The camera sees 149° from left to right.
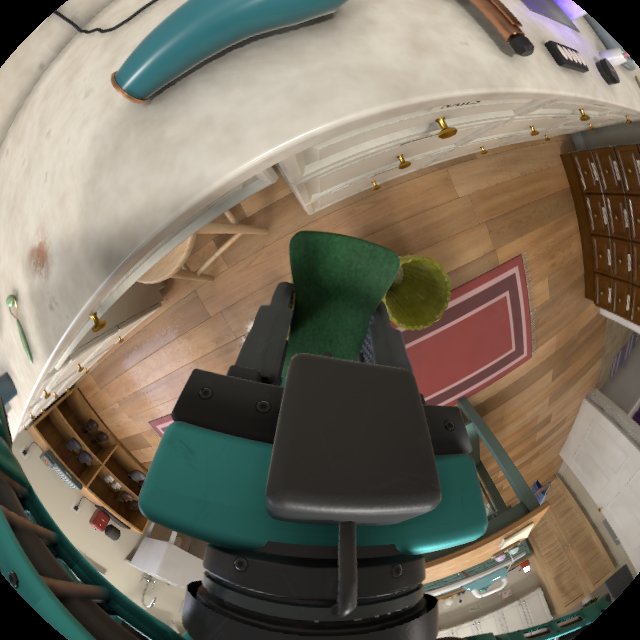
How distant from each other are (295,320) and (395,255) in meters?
0.07

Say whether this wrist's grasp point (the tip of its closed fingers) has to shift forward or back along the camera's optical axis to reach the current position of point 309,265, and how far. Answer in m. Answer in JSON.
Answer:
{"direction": "back", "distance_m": 0.028}

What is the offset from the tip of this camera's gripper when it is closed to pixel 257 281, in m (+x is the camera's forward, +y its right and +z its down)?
(0.807, -0.259, -0.149)

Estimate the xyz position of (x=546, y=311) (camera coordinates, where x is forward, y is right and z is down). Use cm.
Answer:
(99.8, 131.7, -4.9)

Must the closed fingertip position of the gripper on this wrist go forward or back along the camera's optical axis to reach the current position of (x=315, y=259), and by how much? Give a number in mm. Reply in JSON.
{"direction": "back", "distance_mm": 29}

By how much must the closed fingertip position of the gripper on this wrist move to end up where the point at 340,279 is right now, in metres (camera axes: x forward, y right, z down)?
(-0.024, 0.006, -0.015)

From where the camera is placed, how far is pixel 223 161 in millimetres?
150

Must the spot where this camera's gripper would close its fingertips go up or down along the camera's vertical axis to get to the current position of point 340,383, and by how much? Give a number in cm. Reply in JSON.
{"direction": "down", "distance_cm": 2.1}

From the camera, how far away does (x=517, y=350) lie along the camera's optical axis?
3.515 ft

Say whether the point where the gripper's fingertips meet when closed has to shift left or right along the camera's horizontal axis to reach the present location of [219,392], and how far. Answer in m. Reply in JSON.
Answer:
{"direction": "left", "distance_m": 0.035}

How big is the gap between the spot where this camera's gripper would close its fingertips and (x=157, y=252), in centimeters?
25.6

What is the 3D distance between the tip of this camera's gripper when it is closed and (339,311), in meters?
0.02

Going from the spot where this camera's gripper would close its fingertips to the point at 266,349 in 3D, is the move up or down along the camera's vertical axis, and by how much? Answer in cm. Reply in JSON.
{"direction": "down", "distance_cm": 1.9}

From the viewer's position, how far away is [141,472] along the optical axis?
1.43 meters

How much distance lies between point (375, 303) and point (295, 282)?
0.05m

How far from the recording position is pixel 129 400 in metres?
1.21

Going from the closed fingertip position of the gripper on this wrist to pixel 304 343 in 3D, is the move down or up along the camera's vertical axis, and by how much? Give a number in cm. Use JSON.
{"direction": "down", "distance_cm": 2.2}

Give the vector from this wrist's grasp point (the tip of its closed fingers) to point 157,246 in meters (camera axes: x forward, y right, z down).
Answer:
(0.078, -0.197, -0.079)

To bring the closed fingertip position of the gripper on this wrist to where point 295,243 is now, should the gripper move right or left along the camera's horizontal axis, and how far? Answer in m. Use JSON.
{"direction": "left", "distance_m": 0.019}

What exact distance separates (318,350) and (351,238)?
0.231 feet
